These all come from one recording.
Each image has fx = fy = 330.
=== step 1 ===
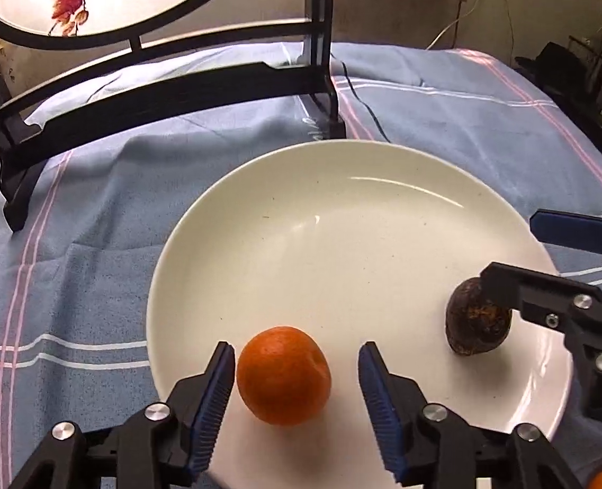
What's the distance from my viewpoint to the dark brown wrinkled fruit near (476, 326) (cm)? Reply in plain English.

The dark brown wrinkled fruit near (476, 326) lies at roughly 15.1 cm from the camera.

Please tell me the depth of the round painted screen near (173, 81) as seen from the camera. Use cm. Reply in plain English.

The z-distance from the camera to the round painted screen near (173, 81) is 26.8 cm.

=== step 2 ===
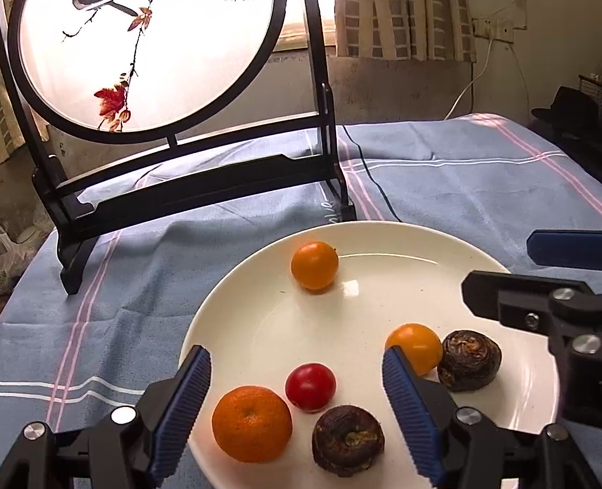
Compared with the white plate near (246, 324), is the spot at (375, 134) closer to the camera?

no

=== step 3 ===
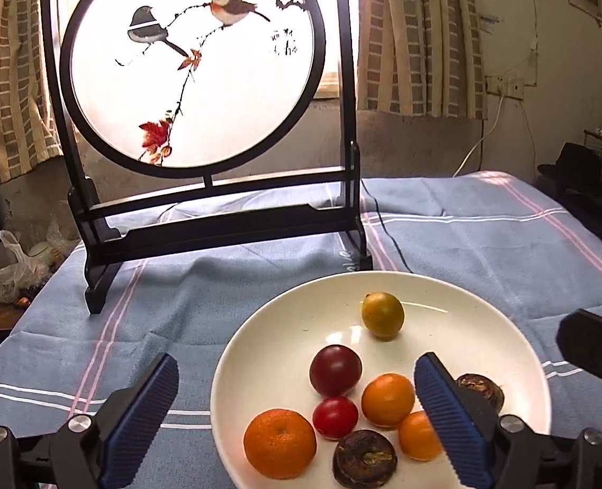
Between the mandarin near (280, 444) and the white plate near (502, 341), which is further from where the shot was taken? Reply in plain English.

Out of the white plate near (502, 341) and the mandarin near (280, 444), the one further from the camera is the white plate.

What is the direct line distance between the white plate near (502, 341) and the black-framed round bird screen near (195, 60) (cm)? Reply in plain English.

The distance separating the white plate near (502, 341) and the black-framed round bird screen near (195, 60) is roughly 40.6 cm.

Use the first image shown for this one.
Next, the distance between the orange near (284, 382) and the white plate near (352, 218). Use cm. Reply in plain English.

The orange near (284, 382) and the white plate near (352, 218) are 13.9 cm apart.

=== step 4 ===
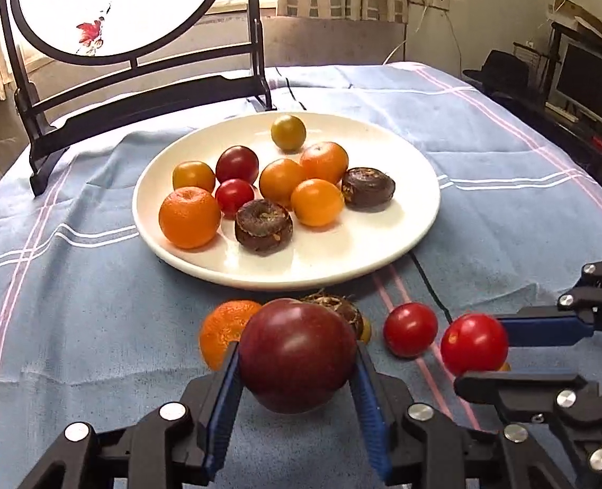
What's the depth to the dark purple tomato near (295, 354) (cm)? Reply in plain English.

Relative to the camera, the dark purple tomato near (295, 354) sits at a depth of 9.2 cm.

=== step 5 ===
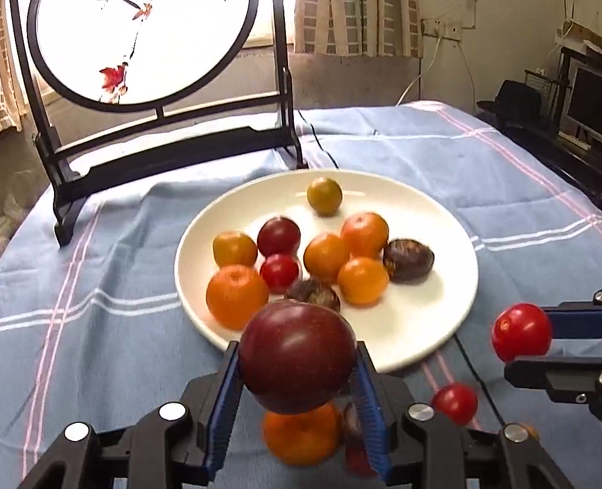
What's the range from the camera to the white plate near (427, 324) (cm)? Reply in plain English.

The camera sees the white plate near (427, 324) at a depth of 21.7 cm.

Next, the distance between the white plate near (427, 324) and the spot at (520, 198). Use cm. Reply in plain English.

A string stretched from the white plate near (427, 324) to the spot at (520, 198) would measure 30.1 cm.

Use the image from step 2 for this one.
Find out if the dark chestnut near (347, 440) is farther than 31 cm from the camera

no

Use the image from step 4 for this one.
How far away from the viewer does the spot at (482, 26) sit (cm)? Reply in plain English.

The camera is separated from the spot at (482, 26) by 100.3 cm.

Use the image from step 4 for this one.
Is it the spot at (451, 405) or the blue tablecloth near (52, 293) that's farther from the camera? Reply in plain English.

For the spot at (451, 405) versus the blue tablecloth near (52, 293), the deeper object is the blue tablecloth near (52, 293).

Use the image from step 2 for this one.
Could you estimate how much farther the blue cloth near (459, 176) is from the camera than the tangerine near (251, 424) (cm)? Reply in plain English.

The additional distance from the camera to the blue cloth near (459, 176), beyond the tangerine near (251, 424), is 26.0 cm.

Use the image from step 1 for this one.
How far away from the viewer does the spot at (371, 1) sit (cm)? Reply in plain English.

The image puts the spot at (371, 1) at a depth of 77.3 cm.

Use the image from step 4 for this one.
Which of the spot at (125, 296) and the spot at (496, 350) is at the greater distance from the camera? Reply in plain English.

In terms of distance to the camera, between the spot at (125, 296) and the spot at (496, 350) the larger belongs to the spot at (125, 296).

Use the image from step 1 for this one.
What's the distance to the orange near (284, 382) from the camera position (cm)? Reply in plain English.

Measured from the camera, the orange near (284, 382) is 11.7 cm away.

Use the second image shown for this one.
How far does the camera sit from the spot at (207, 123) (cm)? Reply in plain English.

The depth of the spot at (207, 123) is 98.0 cm.

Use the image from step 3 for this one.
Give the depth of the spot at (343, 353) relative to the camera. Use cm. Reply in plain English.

The distance between the lens and the spot at (343, 353) is 22.1 cm.

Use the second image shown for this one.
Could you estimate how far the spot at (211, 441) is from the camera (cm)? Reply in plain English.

The spot at (211, 441) lies at roughly 15.6 cm from the camera.

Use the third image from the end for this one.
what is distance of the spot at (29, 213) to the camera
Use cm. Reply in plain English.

The spot at (29, 213) has a depth from the camera of 101.6 cm.

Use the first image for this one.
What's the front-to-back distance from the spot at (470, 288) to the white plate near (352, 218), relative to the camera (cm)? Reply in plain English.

Along the optical axis, the white plate near (352, 218) is offset behind the spot at (470, 288) by 6.8 cm.

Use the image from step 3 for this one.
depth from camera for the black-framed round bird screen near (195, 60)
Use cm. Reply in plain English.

From where the picture was taken, the black-framed round bird screen near (195, 60) is about 29.7 cm away.

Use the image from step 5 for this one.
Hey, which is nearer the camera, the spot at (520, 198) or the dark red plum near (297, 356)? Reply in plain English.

Between the dark red plum near (297, 356) and the spot at (520, 198), the nearer to the camera turns out to be the dark red plum near (297, 356).

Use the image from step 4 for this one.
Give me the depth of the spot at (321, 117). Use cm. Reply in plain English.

The range from the camera to the spot at (321, 117) is 34.9 cm.

